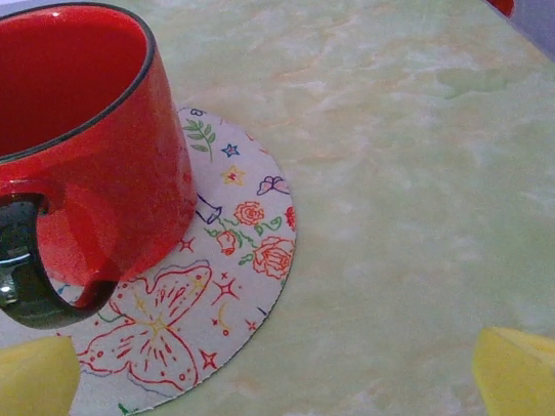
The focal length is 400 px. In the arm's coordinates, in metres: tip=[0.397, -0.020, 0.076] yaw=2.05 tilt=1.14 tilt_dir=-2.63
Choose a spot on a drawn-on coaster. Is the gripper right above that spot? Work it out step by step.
Drawn-on coaster: at (233, 266)
Spot straight below the gripper: (289, 413)
Gap right in the image: about -0.022 m
Gap up in the image: about 0.059 m
Image right, in the arm's axes = (cos(yaw), sin(yaw)) = (cos(2.05), sin(2.05)) = (-0.461, 0.887)
Image up, in the arm's axes = (-sin(yaw), cos(yaw)) = (-0.887, -0.461)
Move = gap right * image right + gap up * image up = -0.022 * (-0.461, 0.887) + 0.059 * (-0.887, -0.461) = (-0.042, -0.047) m
Goal = tip + move = (0.397, -0.020) + (-0.042, -0.047) = (0.355, -0.067) m
Length of the move = sqrt((-0.042)^2 + (-0.047)^2) = 0.063 m
Lined up (within 0.02 m)? 0.063 >= 0.02, so no
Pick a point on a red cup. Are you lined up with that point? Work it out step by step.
Red cup: at (70, 143)
Spot straight below the gripper: (289, 413)
Gap right in the image: about -0.054 m
Gap up in the image: about 0.050 m
Image right, in the arm's axes = (cos(yaw), sin(yaw)) = (cos(2.05), sin(2.05)) = (-0.461, 0.887)
Image up, in the arm's axes = (-sin(yaw), cos(yaw)) = (-0.887, -0.461)
Move = gap right * image right + gap up * image up = -0.054 * (-0.461, 0.887) + 0.050 * (-0.887, -0.461) = (-0.019, -0.071) m
Goal = tip + move = (0.397, -0.020) + (-0.019, -0.071) = (0.378, -0.091) m
Length of the move = sqrt((-0.019)^2 + (-0.071)^2) = 0.073 m
Lined up (within 0.02 m)? 0.073 >= 0.02, so no
